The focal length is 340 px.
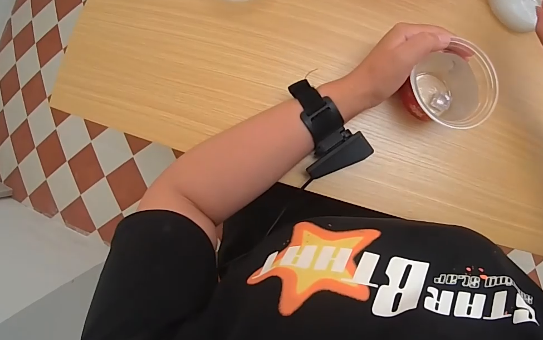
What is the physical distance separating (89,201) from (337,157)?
45.59 inches

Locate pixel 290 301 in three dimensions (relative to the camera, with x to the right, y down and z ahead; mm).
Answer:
(10, 86, 215)

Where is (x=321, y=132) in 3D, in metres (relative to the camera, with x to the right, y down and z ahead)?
(0.051, -0.038, 0.346)

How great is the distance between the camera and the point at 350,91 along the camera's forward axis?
12.67 inches

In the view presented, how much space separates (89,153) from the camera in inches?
46.87

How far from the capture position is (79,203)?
3.994 ft

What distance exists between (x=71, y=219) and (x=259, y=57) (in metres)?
1.221

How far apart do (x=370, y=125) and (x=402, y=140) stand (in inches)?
1.71

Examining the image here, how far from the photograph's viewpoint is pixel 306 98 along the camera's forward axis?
33.5 centimetres

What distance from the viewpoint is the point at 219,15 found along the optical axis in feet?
1.277

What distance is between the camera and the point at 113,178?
117.6 cm

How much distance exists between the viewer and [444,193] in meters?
0.386

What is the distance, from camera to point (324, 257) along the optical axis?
9.61 inches

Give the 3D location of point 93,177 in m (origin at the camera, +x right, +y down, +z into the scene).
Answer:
(-0.688, 0.023, 1.184)

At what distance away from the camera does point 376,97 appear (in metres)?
0.320

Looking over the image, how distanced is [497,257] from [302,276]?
0.581 ft
